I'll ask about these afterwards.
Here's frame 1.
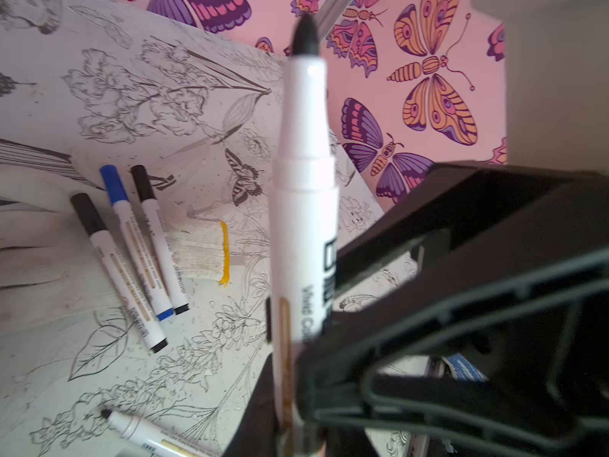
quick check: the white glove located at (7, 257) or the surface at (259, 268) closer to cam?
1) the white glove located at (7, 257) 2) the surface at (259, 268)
1
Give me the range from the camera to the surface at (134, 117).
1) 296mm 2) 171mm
1
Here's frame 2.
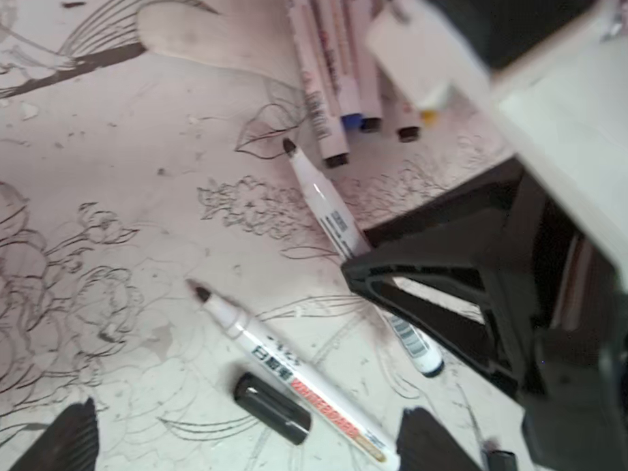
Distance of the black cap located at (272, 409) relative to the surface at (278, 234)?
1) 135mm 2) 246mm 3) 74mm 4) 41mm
3
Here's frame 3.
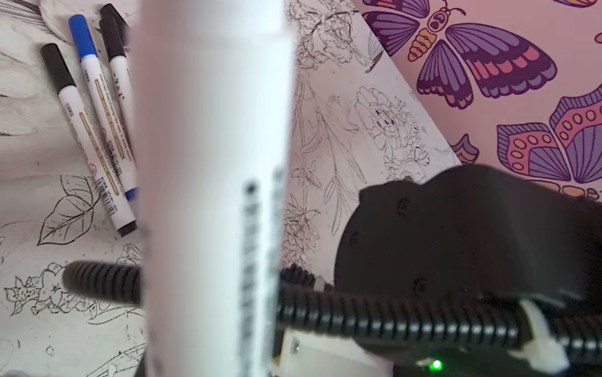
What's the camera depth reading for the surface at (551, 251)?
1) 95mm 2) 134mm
2
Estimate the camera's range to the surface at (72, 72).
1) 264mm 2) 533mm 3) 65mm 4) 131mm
1
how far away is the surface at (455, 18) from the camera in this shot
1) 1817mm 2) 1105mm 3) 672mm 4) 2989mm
3
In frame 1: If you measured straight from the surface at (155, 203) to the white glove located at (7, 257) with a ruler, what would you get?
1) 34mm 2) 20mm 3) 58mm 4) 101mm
4
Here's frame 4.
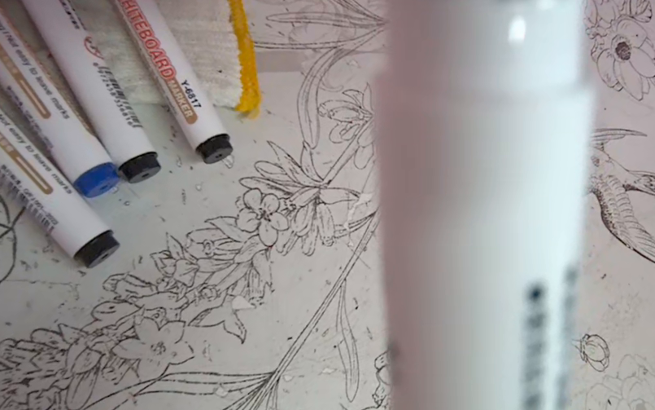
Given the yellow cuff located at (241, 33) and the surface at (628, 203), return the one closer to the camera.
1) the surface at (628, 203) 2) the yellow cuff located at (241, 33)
2
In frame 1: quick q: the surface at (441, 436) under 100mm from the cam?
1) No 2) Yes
2
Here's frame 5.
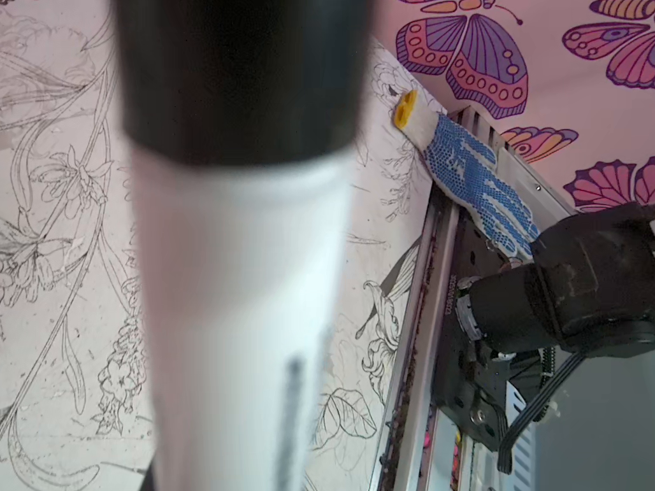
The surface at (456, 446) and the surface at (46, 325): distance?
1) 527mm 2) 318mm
2
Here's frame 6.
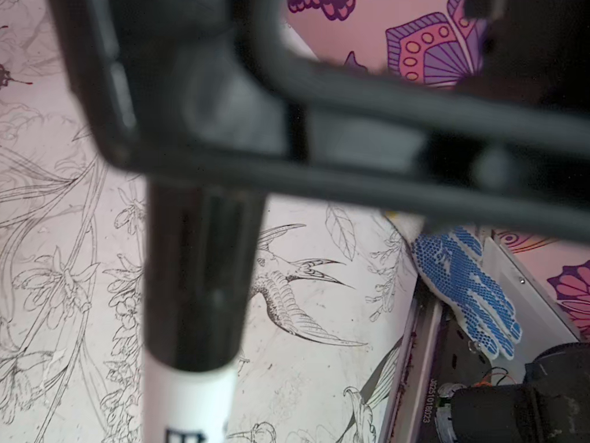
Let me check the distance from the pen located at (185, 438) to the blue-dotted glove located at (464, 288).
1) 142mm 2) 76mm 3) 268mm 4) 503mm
4
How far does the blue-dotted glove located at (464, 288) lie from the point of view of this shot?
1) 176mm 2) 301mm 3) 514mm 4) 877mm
3
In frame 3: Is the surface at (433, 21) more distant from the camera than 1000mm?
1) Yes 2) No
2
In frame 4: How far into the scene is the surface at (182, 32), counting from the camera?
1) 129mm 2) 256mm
2
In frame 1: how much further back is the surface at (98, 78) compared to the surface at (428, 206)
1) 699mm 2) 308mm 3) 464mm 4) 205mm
4
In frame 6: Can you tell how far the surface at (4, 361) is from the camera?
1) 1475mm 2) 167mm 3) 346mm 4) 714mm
2
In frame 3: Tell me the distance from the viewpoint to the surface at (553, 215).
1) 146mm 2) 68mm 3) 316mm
1
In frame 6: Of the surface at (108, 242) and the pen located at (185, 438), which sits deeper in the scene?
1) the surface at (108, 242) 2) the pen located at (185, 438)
1
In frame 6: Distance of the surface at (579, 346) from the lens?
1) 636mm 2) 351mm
2
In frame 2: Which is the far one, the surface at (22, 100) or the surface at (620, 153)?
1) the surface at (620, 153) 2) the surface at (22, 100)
2
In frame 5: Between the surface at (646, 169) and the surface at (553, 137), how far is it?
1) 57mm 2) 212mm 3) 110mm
3
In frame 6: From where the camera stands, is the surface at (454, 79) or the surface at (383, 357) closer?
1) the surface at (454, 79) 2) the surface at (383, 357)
2
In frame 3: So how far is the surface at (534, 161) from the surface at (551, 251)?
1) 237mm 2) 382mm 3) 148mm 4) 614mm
4
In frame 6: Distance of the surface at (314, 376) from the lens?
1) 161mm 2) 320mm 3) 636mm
2
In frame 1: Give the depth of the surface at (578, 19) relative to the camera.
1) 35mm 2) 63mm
2
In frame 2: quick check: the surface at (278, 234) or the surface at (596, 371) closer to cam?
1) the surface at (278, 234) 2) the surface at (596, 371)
2
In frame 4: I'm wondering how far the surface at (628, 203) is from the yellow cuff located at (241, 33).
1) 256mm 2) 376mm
1
